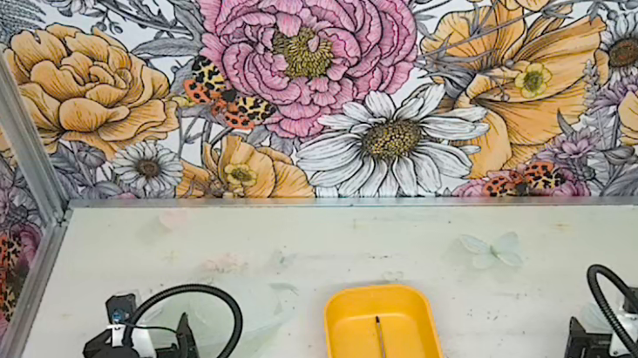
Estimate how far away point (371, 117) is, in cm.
113.9
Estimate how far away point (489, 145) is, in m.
1.186
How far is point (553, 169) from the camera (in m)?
1.233
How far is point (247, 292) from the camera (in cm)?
111.5
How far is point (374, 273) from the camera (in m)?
1.147
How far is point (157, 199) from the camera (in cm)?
128.0
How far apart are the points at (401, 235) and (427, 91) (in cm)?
26.2
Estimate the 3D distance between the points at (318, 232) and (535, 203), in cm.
43.3
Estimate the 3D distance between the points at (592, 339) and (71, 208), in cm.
95.1
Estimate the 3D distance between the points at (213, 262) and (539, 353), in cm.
56.5
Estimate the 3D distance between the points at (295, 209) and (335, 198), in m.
0.085
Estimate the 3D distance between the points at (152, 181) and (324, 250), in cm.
36.3
